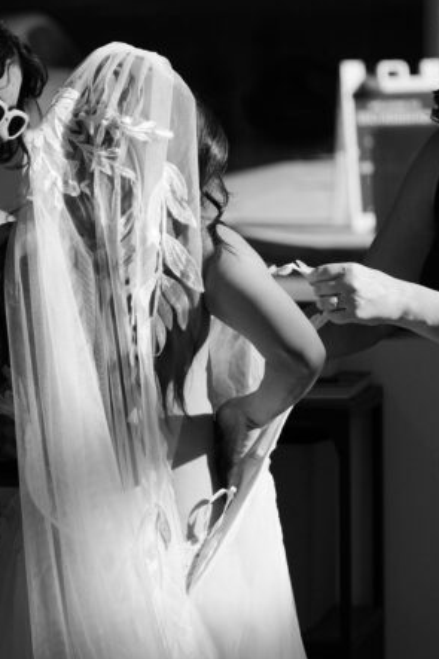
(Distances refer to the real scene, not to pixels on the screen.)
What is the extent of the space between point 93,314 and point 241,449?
0.91ft

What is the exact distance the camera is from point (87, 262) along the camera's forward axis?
2.02 m

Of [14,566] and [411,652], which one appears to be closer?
[14,566]

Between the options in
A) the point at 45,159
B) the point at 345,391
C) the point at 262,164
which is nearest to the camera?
the point at 45,159

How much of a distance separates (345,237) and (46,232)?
2.05 m

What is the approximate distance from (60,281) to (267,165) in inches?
87.6

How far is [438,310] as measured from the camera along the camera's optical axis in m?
2.01

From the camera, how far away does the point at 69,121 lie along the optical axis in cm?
202

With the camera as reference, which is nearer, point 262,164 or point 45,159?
point 45,159

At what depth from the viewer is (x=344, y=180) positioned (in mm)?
4052

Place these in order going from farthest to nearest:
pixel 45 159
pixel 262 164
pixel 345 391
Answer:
1. pixel 262 164
2. pixel 345 391
3. pixel 45 159

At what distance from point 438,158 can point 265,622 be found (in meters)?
0.67

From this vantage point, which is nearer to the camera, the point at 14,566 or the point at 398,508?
the point at 14,566

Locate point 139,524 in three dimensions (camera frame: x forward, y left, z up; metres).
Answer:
(2.04, 0.10, -0.23)

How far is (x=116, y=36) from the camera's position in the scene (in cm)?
446

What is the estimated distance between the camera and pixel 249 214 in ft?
13.5

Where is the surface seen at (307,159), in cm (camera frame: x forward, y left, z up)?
(413, -21, 41)

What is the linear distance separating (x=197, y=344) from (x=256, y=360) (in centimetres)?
18

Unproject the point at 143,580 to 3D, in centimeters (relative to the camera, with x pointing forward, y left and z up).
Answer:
(204, 9, -30)

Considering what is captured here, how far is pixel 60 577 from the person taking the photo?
204 cm

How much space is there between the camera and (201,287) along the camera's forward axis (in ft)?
6.68

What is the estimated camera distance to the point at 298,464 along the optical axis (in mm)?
3382

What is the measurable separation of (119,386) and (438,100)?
0.63 meters
